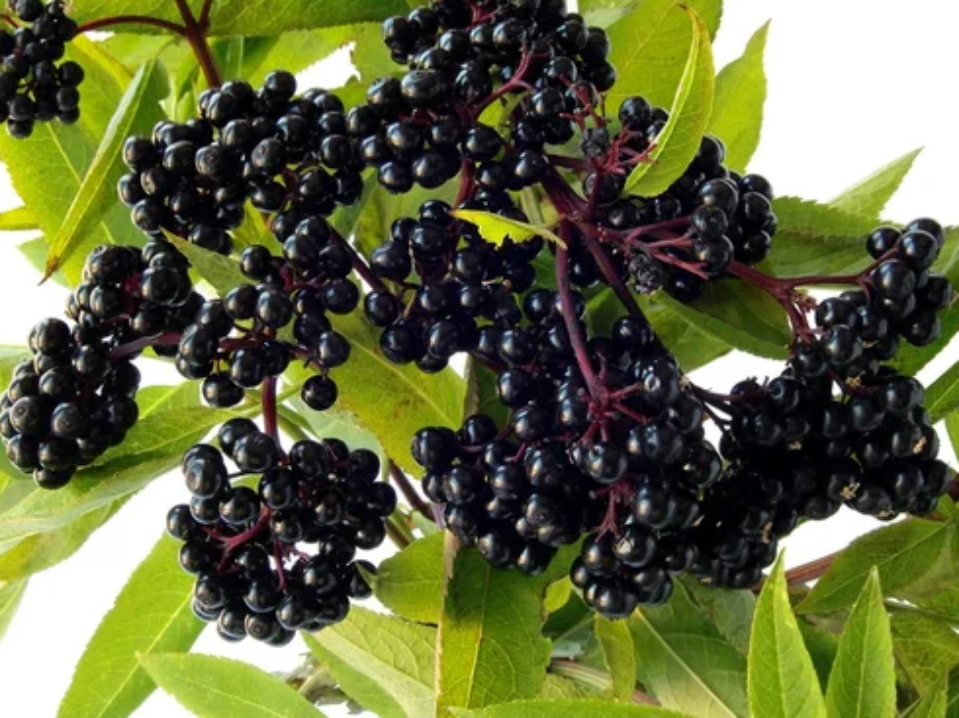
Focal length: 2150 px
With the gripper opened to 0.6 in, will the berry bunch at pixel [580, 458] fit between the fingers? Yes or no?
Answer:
No.
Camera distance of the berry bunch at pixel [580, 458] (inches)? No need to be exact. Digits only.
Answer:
11
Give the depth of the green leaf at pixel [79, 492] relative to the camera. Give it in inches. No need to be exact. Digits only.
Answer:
12
